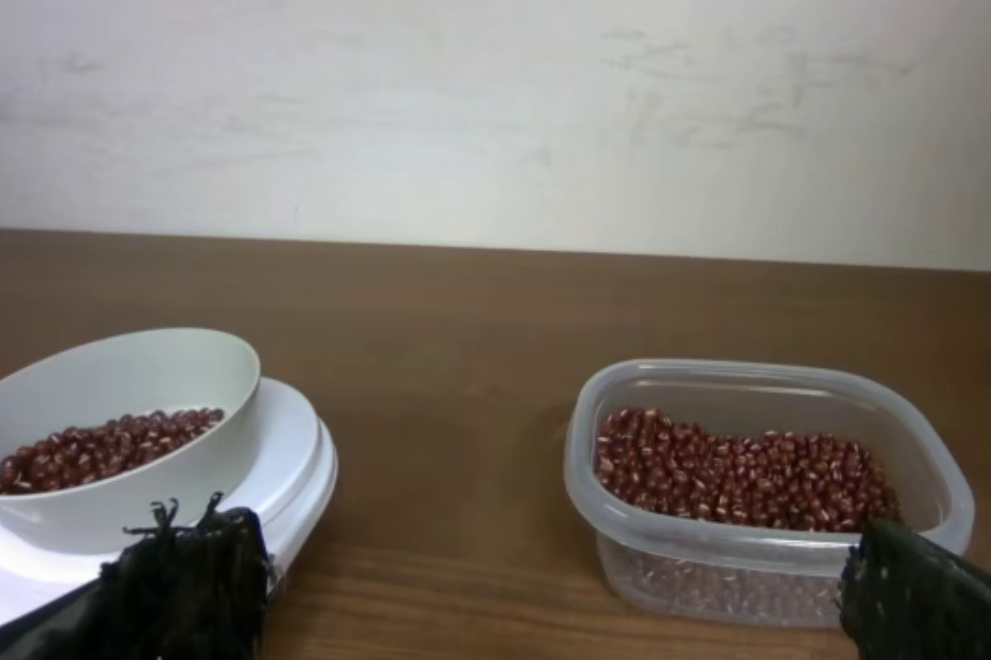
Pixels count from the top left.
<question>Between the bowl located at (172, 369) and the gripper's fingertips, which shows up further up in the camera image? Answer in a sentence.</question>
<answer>In the camera image, the bowl located at (172, 369) appears further up.</answer>
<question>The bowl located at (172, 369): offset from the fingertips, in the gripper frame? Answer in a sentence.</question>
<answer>In the end effector's own frame, reaching the bowl located at (172, 369) takes a move of 0.209 metres to the left, 0.084 metres down and 0.206 metres forward.</answer>
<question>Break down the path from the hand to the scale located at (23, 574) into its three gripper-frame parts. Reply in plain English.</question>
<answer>Roughly 0.222 metres to the left, 0.125 metres down and 0.108 metres forward.</answer>
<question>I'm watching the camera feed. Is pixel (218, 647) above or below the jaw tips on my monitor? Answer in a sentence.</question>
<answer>In the camera image, pixel (218, 647) is below the jaw tips.</answer>
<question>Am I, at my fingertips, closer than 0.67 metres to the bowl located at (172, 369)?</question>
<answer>Yes</answer>
